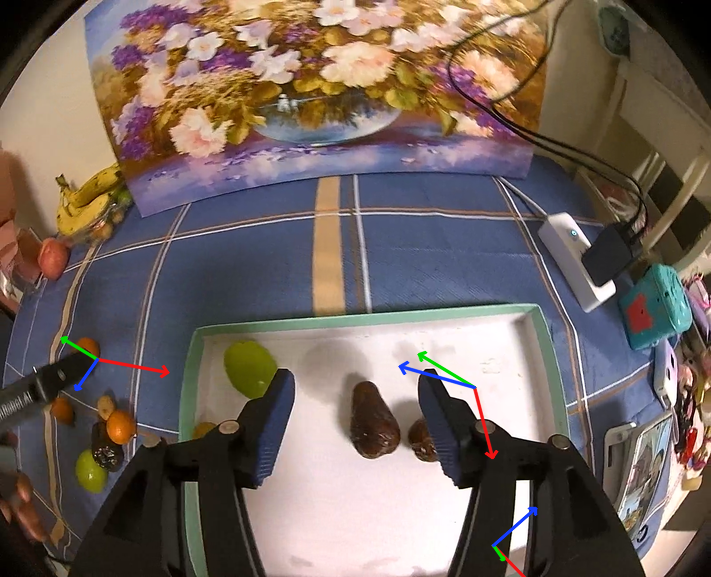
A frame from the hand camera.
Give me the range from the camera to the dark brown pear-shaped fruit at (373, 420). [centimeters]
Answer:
16.3 cm
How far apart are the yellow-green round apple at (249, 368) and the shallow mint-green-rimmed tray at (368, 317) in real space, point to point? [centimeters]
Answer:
9.4 cm
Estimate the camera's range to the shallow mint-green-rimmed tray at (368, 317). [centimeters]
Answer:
20.0 cm
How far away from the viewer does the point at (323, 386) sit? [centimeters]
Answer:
20.3 cm
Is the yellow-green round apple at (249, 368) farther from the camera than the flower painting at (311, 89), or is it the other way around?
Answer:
the flower painting
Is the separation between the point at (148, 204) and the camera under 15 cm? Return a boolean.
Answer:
false
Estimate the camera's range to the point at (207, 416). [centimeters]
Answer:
19.0 cm
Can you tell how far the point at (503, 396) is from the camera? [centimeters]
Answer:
18.9 cm
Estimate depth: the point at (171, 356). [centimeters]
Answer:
21.8 cm
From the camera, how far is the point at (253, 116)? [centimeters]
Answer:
24.4 cm
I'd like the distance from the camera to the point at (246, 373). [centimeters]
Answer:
17.7 cm
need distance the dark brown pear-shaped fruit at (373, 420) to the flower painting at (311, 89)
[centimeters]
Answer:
32.1 cm
